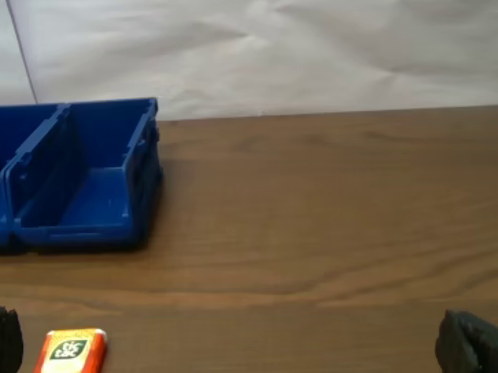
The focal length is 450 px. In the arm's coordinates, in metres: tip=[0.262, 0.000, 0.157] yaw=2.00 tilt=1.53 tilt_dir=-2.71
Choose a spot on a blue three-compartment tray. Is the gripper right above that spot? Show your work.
Blue three-compartment tray: pixel (24, 174)
Going straight down, the gripper lands: below the picture
Offset right in the picture: about -0.181 m
Offset up in the picture: about 0.236 m
Picture right, in the arm's axes = (cos(yaw), sin(yaw)) = (cos(2.00), sin(2.00)) = (-0.416, 0.909)
Picture up, in the arm's axes = (-sin(yaw), cos(yaw)) = (-0.909, -0.416)
Move = offset right * picture right + offset up * picture up = -0.181 * (-0.416, 0.909) + 0.236 * (-0.909, -0.416) = (-0.139, -0.263) m
Goal = tip + move = (0.262, 0.000) + (-0.139, -0.263) = (0.123, -0.263) m
Length of the move = sqrt((-0.139)^2 + (-0.263)^2) = 0.297 m
Lined up (within 0.02 m)? 0.297 >= 0.02, so no
